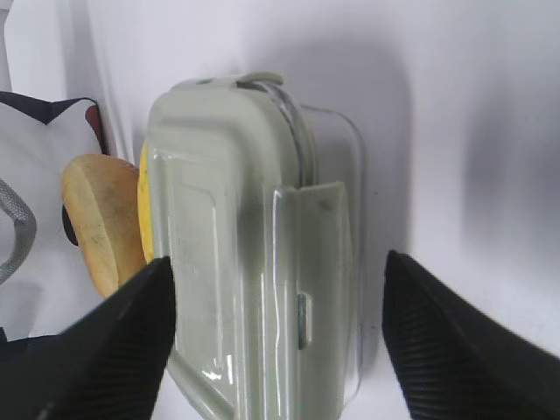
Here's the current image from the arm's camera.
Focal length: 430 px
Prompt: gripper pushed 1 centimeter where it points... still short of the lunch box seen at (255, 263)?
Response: yes

